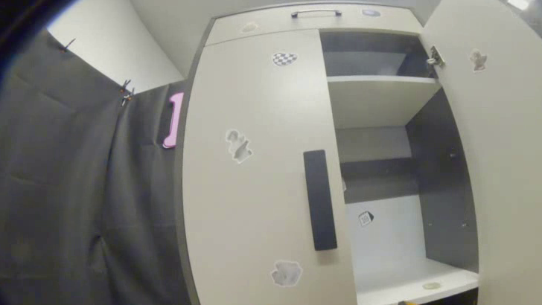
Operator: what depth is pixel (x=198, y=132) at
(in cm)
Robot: approximately 40.9 cm
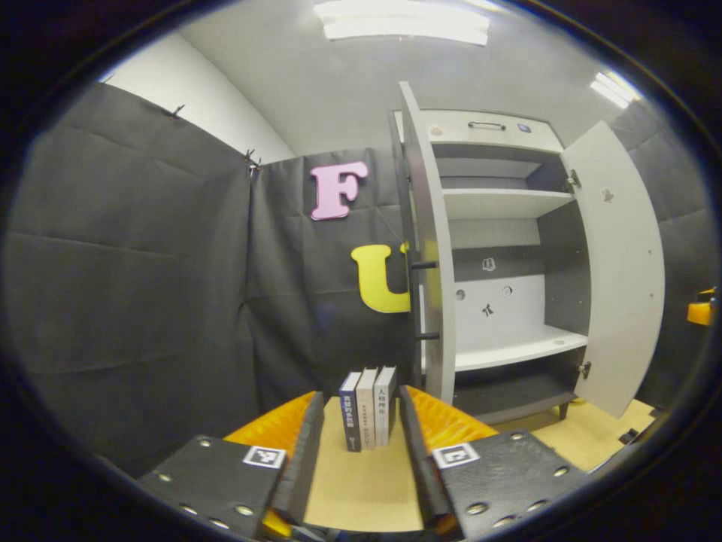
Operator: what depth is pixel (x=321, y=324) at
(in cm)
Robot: approximately 60.5 cm
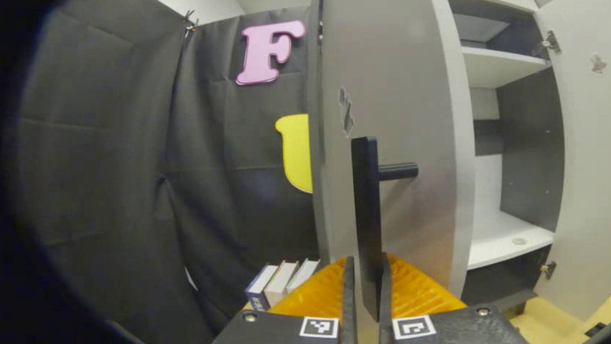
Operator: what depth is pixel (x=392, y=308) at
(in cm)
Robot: approximately 7.5 cm
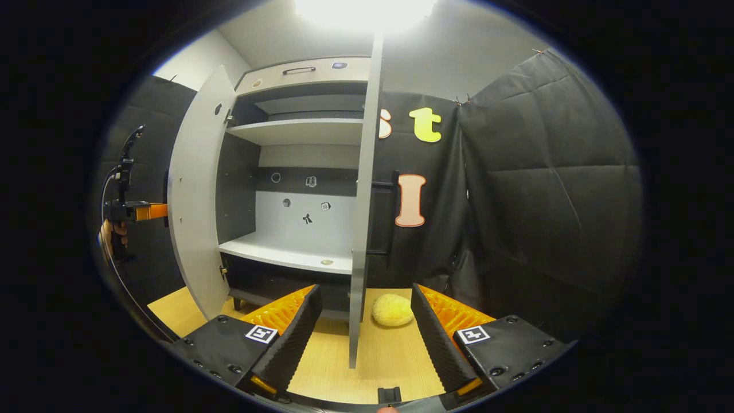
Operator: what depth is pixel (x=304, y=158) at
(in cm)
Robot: approximately 68.5 cm
